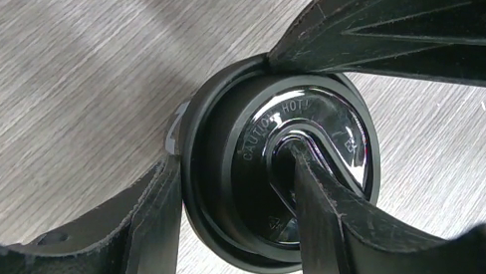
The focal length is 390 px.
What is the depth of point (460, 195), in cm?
33.0
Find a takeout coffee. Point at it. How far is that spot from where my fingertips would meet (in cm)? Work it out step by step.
Where the fingertips would meet: at (238, 165), depth ≈ 14.9 cm
Takeout coffee: at (327, 121), depth ≈ 15.1 cm
Forward = object depth - fingertip depth = 15.1 - 14.9 = 0.2 cm
Right of the fingertips ≈ 3.4 cm
Down from the fingertips ≈ -1.7 cm
Distance = √(forward² + right² + down²) = √(0.2² + 3.4² + (-1.7)²) = 3.8 cm
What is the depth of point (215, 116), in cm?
13.9
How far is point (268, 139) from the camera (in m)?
0.140
